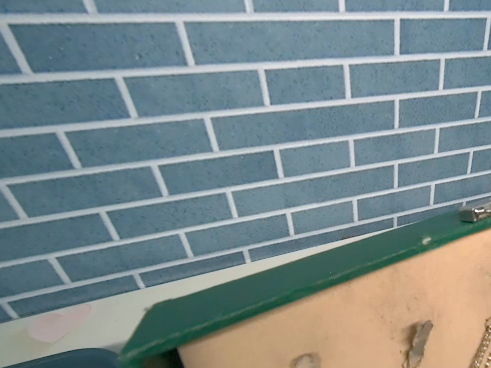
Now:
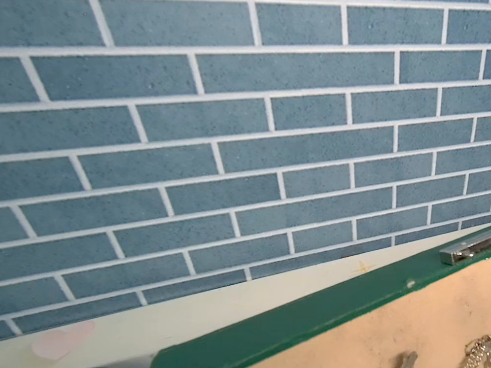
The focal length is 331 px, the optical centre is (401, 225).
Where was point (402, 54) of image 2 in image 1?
[402, 22]
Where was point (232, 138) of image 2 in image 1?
[226, 113]
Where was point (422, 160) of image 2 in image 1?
[425, 137]
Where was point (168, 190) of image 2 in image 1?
[161, 168]
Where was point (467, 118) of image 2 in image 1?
[471, 92]
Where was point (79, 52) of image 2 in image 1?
[60, 20]
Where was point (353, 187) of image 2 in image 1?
[353, 165]
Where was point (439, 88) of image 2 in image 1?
[442, 59]
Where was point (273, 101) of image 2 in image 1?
[268, 73]
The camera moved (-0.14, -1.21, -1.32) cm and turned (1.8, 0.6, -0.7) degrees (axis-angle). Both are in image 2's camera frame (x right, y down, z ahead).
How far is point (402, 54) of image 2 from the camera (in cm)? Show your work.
In image 1: (402, 22)
Lens distortion: small, but non-square pixels can throw off triangulation
Depth ≈ 39.4 cm
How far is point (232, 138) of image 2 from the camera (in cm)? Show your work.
In image 1: (226, 113)
Lens distortion: small, but non-square pixels can throw off triangulation
Depth ≈ 35.9 cm
